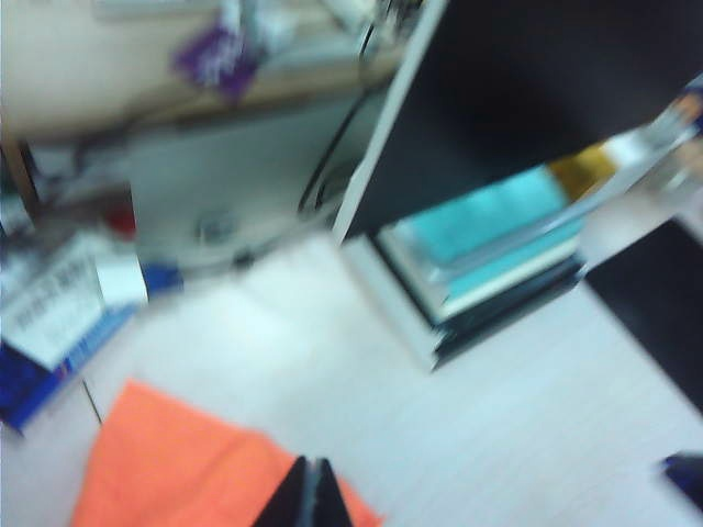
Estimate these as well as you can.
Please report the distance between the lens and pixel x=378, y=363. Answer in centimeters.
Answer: approximately 57.9 cm
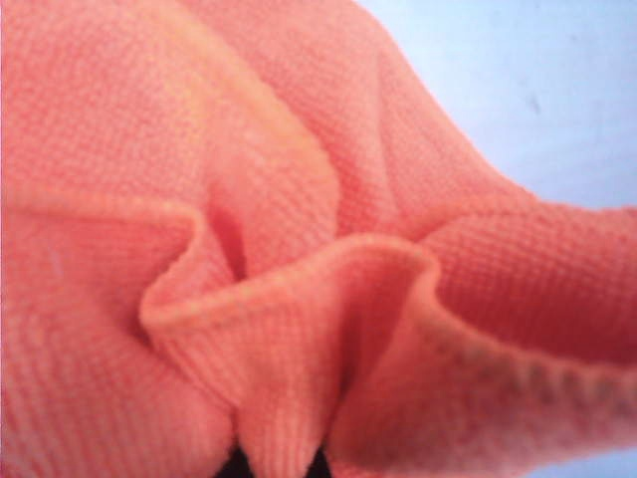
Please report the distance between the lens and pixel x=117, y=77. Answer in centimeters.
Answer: approximately 8.2 cm
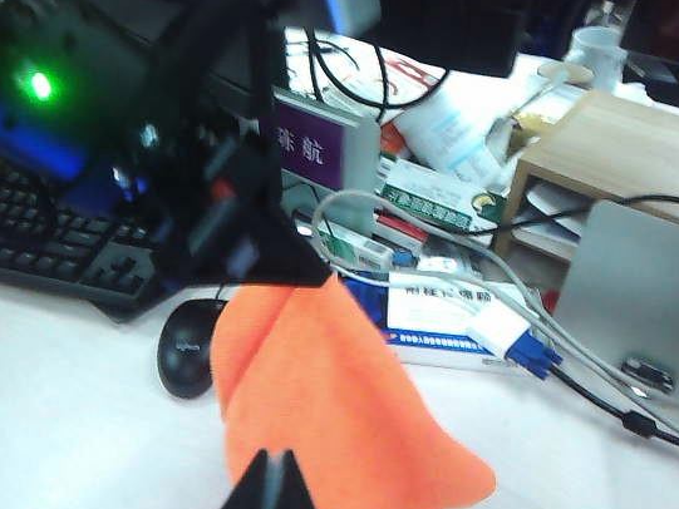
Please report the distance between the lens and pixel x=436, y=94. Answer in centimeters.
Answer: approximately 62.5 cm
